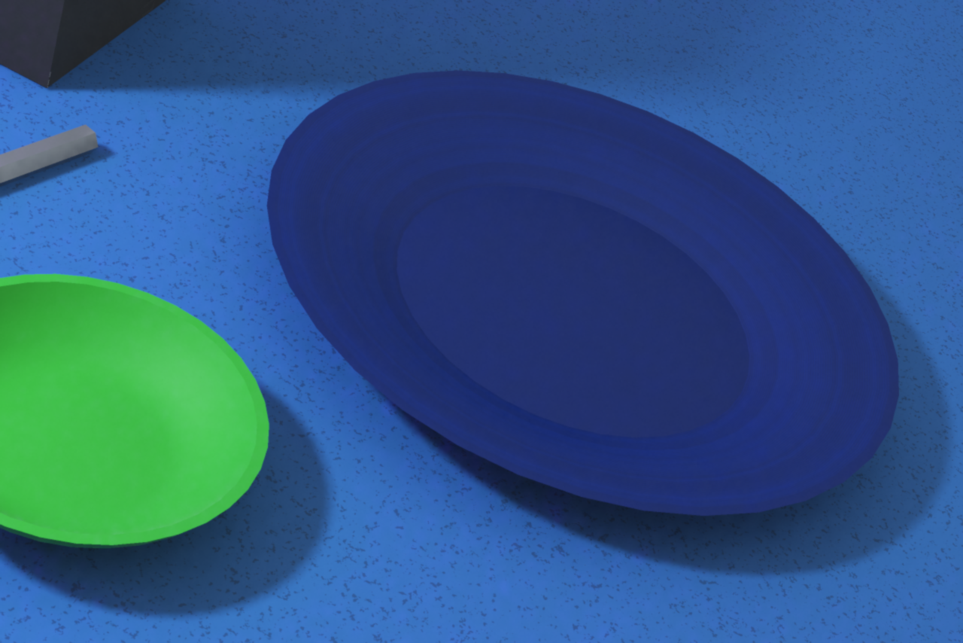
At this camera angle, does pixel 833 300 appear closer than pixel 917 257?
Yes

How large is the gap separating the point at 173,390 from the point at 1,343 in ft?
0.145

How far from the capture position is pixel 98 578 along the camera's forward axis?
43.3cm

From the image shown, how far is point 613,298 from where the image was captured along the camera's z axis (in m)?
0.570

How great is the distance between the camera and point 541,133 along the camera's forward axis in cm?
61.3

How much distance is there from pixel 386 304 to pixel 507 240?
6.2cm

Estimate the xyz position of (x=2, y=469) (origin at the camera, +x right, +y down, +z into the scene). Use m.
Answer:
(-0.113, 0.035, 0.444)

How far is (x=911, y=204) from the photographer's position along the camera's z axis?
67.7cm

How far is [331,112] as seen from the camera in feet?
1.880

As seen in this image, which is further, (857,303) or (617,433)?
(857,303)

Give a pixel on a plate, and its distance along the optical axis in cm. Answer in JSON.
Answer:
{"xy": [583, 293], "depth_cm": 56.8}

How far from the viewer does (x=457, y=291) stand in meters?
0.549

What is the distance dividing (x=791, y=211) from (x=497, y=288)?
4.52 inches

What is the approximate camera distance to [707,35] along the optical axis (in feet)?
2.382

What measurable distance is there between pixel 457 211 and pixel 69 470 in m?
0.173

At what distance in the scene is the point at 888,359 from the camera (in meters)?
0.565

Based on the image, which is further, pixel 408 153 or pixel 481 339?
pixel 408 153

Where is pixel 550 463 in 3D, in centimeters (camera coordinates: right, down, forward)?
(1.8, 3.7, 48.8)
